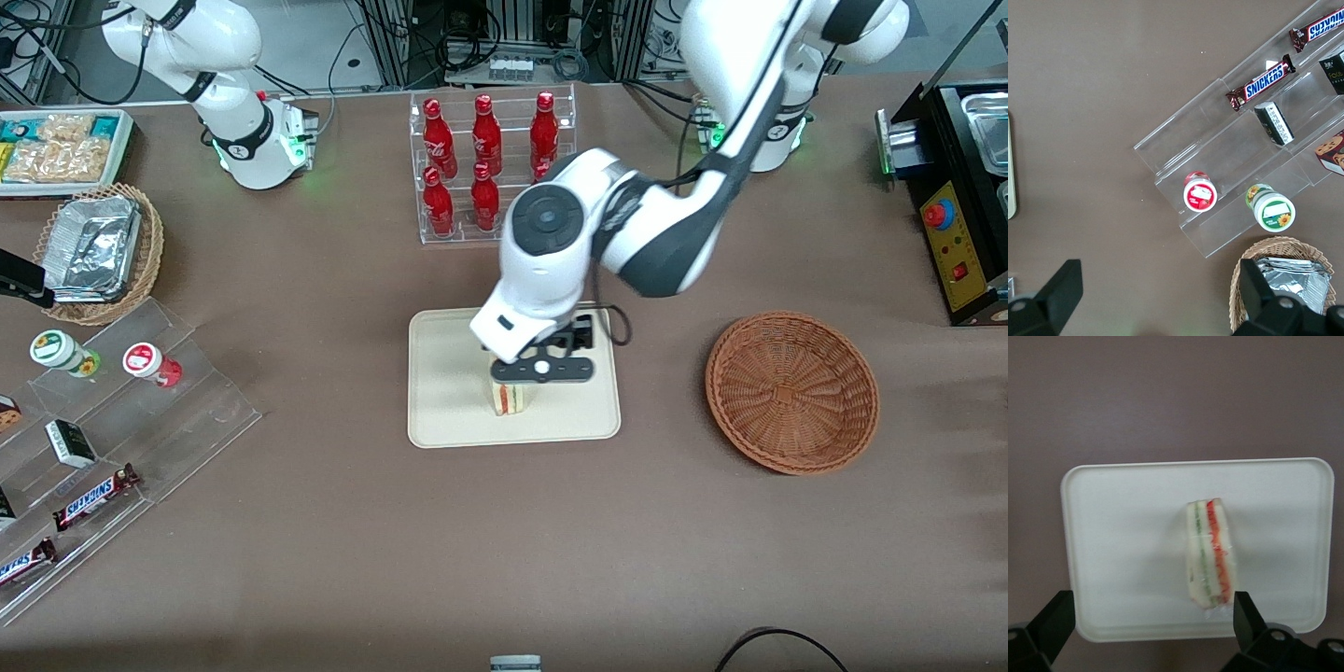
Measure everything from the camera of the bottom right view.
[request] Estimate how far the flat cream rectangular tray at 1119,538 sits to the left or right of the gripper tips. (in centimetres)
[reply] left 7.0 centimetres
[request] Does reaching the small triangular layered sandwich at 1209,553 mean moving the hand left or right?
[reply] right
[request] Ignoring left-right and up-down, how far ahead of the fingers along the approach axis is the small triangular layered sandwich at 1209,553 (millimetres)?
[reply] 183 millimetres
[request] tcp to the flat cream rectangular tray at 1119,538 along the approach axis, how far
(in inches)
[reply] 8.9 inches
